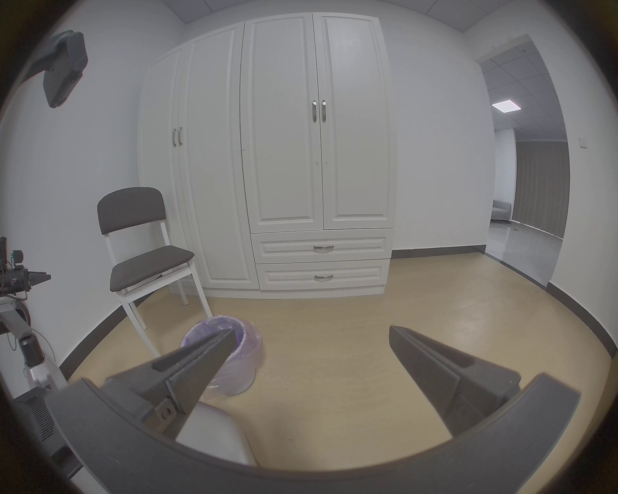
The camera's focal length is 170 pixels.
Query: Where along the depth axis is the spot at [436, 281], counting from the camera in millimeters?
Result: I'd estimate 1091 mm.
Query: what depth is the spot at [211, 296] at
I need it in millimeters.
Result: Close to 1052 mm.
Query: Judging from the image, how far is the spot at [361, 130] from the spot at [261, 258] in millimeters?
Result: ~865 mm
